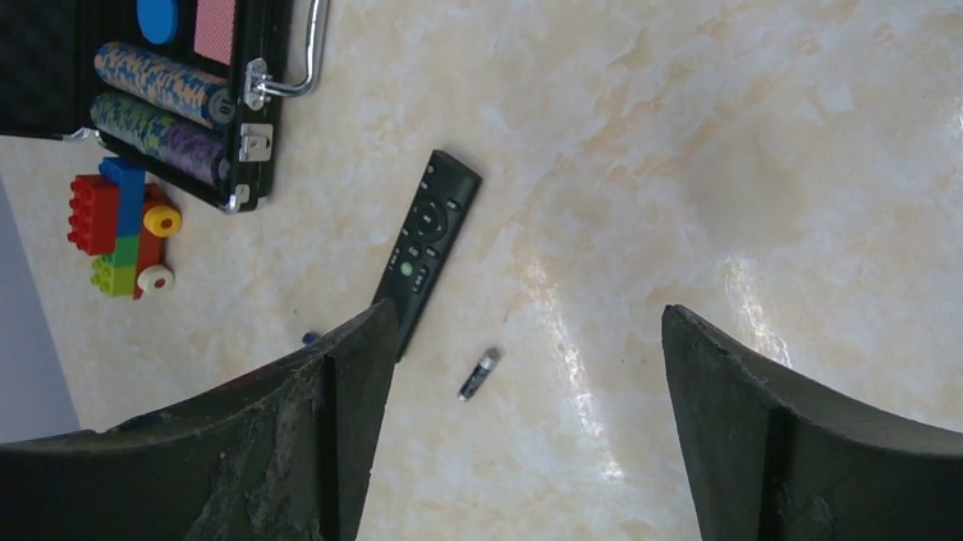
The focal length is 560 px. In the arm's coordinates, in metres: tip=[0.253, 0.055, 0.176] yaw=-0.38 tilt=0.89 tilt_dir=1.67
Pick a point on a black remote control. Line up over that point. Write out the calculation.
Black remote control: at (449, 183)
Going straight down, the gripper lands at: (688, 247)
Gap right in the image ≈ -0.144 m
Gap up in the image ≈ 0.033 m
Image right, in the arm's axes = (cos(yaw), sin(yaw)) = (cos(-0.38), sin(-0.38)) = (0.929, -0.371)
Image up, in the arm's axes = (-sin(yaw), cos(yaw)) = (0.371, 0.929)
Move = gap right · image right + gap up · image up = -0.144 · (0.929, -0.371) + 0.033 · (0.371, 0.929) = (-0.122, 0.084) m
Target = tip + move = (0.253, 0.055) + (-0.122, 0.084) = (0.131, 0.139) m
Length of the move = √((-0.122)² + 0.084²) = 0.148 m
Lined up before moving (within 0.02 m)? 0.148 ≥ 0.02, so no
